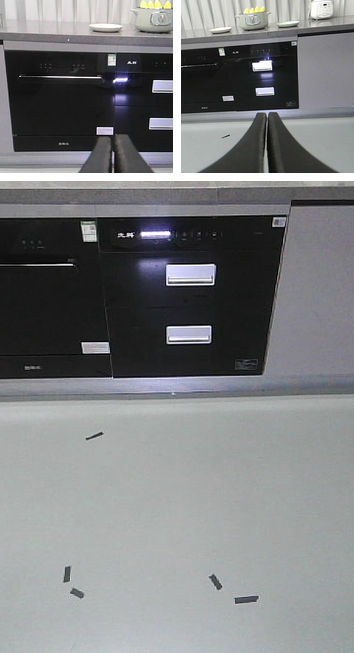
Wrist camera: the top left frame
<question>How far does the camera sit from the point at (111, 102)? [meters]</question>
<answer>I'd estimate 1.493 m.</answer>
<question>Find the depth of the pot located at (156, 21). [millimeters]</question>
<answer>The depth is 1415 mm.</answer>
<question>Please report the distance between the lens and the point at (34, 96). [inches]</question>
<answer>58.7 in, roughly.</answer>
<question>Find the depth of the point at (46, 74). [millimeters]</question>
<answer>About 1452 mm from the camera.</answer>
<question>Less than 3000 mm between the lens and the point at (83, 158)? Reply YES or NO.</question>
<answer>YES</answer>
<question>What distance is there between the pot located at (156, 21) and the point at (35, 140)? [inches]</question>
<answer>Just about 38.1 in.</answer>
